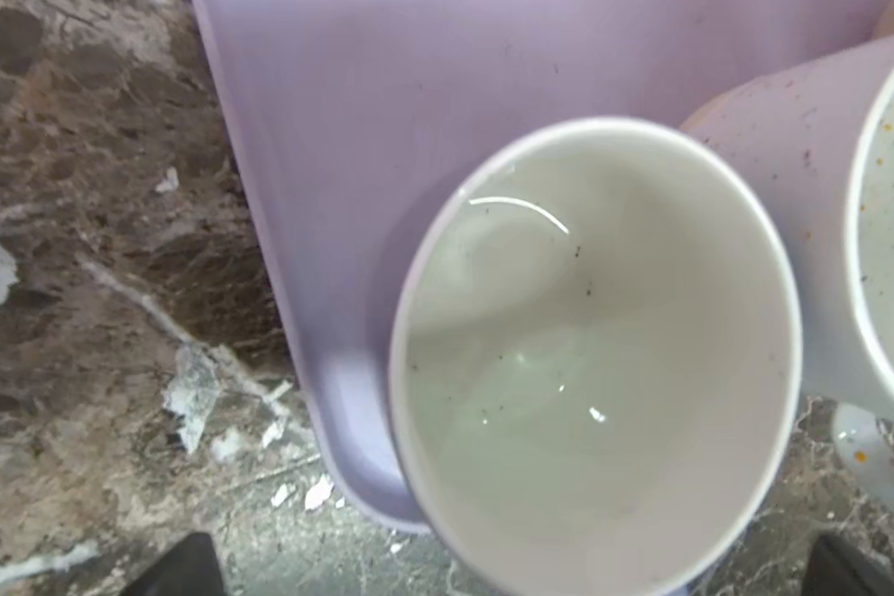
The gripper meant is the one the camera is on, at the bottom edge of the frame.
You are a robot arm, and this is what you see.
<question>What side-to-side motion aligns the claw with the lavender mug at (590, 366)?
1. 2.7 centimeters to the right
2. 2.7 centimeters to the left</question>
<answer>1. 2.7 centimeters to the right</answer>
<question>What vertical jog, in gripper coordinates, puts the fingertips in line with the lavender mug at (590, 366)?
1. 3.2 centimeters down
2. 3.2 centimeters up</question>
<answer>1. 3.2 centimeters down</answer>
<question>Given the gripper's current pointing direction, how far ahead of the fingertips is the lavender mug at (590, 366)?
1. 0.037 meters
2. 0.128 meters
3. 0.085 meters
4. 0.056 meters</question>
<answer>3. 0.085 meters</answer>
